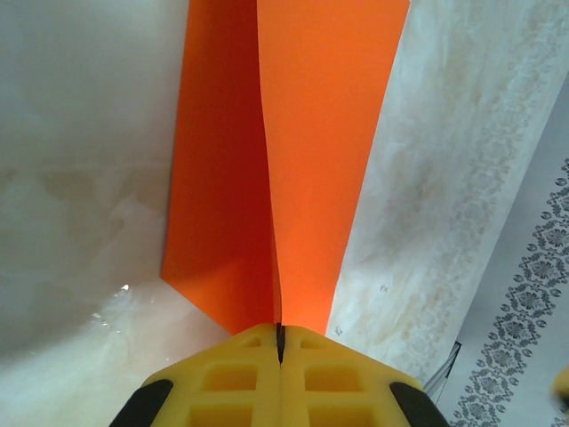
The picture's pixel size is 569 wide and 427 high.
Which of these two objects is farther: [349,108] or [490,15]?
[490,15]

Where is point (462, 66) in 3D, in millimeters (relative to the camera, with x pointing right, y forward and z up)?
(112, 210, 91)

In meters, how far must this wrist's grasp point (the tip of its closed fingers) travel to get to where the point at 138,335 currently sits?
0.042

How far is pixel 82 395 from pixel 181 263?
0.145 feet

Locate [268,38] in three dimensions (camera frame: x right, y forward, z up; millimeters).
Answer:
(-3, 95, 48)

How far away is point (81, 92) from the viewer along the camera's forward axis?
7.0 centimetres

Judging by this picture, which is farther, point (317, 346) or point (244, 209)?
point (244, 209)

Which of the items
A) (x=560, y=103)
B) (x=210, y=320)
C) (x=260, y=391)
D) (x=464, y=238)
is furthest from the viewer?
(x=560, y=103)

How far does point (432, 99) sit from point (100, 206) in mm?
181

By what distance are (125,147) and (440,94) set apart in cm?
18.3

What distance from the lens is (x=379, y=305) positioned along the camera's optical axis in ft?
0.807

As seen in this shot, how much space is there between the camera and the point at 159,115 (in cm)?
8.3

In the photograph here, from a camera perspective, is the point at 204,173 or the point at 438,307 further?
the point at 438,307

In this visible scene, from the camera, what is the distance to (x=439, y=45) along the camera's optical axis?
178 millimetres

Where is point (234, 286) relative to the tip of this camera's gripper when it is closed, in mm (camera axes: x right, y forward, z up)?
(-15, 17, 12)

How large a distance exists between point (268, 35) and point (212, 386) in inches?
3.45

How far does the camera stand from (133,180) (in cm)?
8.4

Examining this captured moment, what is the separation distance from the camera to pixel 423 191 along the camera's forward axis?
9.16 inches

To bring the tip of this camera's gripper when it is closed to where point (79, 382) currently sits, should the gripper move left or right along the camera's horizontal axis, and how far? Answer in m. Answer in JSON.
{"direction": "left", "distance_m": 0.054}

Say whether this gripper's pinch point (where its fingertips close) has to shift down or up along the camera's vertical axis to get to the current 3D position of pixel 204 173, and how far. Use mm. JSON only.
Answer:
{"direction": "up", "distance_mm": 45}

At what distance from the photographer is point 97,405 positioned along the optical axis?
0.098 m

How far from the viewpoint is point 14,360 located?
3.07 inches

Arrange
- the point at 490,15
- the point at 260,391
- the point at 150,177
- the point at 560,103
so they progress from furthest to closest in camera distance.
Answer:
the point at 560,103 → the point at 490,15 → the point at 150,177 → the point at 260,391

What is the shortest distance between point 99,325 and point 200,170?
0.048 meters

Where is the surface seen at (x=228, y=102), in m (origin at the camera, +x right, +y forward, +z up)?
(-0.013, 0.089, 0.029)

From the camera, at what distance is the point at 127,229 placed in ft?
0.286

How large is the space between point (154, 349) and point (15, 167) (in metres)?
0.066
